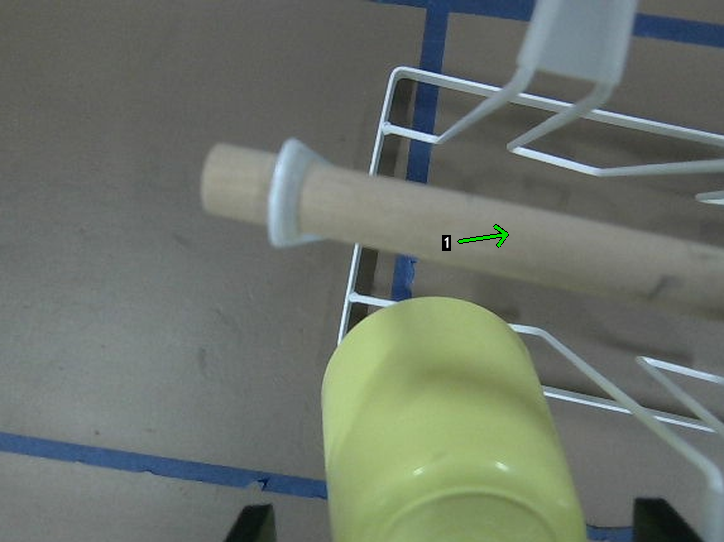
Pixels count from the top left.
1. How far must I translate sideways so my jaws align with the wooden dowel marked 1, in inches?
right: 0.2
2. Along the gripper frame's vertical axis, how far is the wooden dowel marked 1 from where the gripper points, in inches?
up: 3.0
